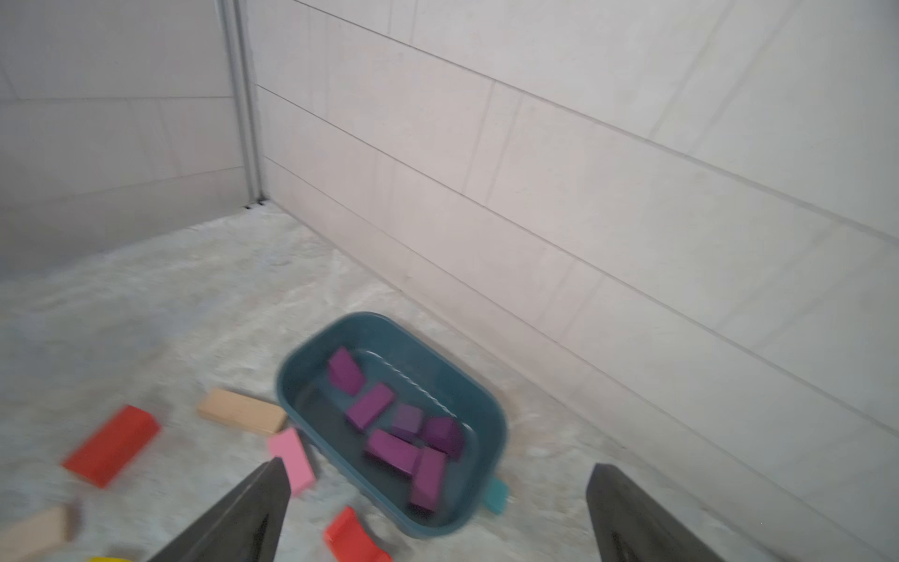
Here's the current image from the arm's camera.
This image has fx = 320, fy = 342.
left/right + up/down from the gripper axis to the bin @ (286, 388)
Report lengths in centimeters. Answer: Shift 17.7 cm left and 16.8 cm down.
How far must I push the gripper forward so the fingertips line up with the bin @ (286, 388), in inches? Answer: Something like 8.6 in.
